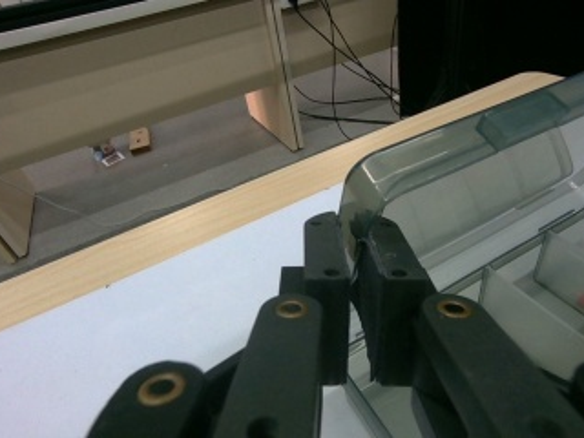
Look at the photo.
Question: Report the depth value at pixel x=322, y=280. I need it in metres.
Answer: 0.08 metres, roughly.

Question: Report the depth value at pixel x=79, y=229. I need it in metres.
Answer: 1.66 metres, roughly.

Question: Report the depth value at pixel x=311, y=340. I need it in metres.
Answer: 0.06 metres, roughly.

Question: Report the depth value at pixel x=68, y=157. I need it in metres.
Answer: 2.24 metres, roughly.

